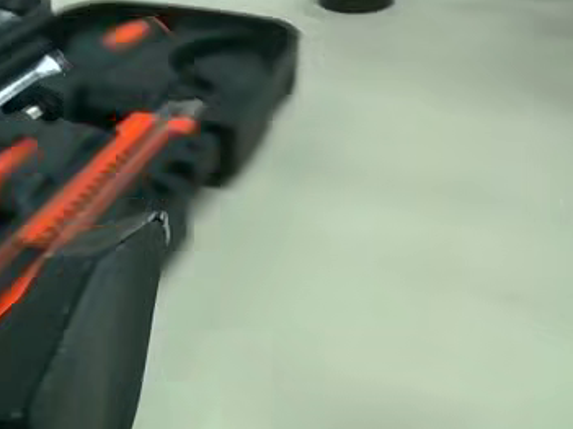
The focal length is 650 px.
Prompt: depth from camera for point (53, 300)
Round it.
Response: 3 in.

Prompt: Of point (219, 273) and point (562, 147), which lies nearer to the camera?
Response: Point (219, 273).

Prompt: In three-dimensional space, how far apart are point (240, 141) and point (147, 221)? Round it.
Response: 6 in.

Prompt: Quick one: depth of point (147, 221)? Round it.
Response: 4 in.

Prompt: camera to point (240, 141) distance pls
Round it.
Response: 10 in.

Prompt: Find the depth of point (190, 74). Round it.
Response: 11 in.

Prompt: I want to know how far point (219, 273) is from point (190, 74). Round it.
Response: 4 in.

